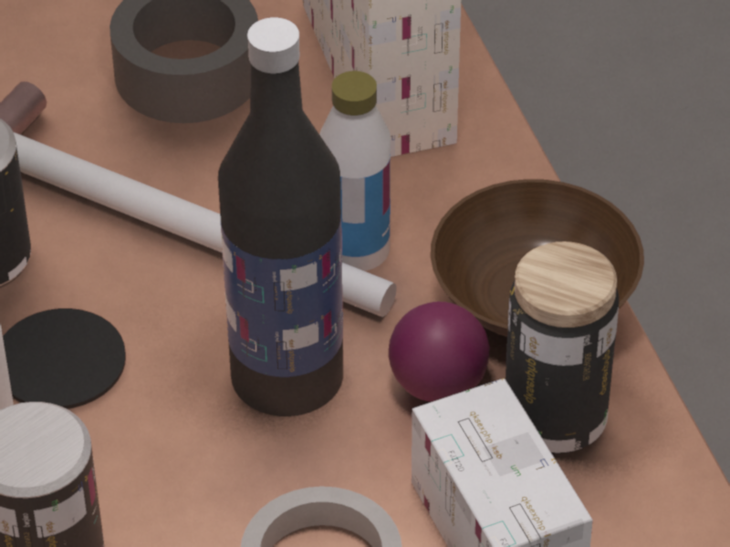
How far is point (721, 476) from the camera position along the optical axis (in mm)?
1640

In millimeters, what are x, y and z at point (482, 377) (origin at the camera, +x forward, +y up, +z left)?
(1668, -69, -77)

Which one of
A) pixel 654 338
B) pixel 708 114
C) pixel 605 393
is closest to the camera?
pixel 605 393

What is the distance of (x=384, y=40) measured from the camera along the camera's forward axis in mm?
1763

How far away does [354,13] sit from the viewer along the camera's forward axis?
178.7cm

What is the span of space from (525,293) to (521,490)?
123 mm

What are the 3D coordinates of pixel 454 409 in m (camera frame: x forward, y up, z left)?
(1.583, -0.085, -0.056)

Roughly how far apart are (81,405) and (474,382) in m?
0.261

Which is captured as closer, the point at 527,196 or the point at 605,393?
the point at 605,393

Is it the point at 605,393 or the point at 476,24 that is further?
the point at 476,24

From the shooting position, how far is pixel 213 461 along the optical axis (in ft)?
5.415

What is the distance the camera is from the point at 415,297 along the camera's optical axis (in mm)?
1750

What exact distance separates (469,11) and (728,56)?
0.317 metres

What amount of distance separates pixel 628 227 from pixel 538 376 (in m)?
0.184

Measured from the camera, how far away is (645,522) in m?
1.614

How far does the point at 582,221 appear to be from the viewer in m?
1.766

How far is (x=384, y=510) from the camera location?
1591 mm
